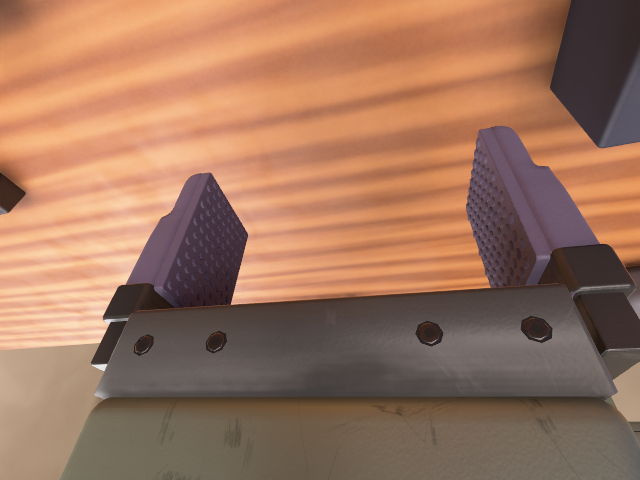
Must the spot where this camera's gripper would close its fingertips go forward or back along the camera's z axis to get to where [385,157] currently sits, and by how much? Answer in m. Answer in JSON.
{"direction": "forward", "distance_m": 0.056}

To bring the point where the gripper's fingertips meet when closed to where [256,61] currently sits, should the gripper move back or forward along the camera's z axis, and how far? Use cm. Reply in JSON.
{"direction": "forward", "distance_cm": 2.0}

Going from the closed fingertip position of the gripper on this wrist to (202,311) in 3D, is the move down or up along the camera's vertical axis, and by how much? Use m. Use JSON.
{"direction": "down", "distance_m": 0.036}

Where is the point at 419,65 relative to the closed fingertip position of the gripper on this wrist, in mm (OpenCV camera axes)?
(36, -59, 17)

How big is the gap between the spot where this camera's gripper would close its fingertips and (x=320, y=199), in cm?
8.5

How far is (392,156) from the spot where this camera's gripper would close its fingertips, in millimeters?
70

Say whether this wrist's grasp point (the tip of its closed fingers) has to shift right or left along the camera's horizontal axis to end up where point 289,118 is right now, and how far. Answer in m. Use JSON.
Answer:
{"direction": "left", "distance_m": 0.025}

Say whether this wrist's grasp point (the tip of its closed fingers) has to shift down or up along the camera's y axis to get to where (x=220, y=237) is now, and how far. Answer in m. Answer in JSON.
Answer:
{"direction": "down", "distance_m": 0.018}

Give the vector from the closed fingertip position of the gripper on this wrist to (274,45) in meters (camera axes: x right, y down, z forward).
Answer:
(-0.029, -0.066, 0.014)

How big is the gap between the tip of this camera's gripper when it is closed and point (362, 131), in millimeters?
60

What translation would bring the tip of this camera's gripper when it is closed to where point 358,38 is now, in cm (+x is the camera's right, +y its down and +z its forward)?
(0.8, -6.7, 1.0)

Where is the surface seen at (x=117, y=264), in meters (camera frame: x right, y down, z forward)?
(-0.177, 0.021, 0.287)

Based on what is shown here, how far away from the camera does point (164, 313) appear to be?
0.077 m

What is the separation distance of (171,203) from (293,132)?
0.105 m

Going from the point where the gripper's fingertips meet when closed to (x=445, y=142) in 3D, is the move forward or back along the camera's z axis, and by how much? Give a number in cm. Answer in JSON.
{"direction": "forward", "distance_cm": 4.7}

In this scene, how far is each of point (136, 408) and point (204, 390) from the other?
0.045 feet

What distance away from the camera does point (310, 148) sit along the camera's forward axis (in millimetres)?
184

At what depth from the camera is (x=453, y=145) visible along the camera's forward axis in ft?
0.583

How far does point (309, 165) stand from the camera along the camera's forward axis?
193 mm

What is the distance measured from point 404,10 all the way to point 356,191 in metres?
0.098
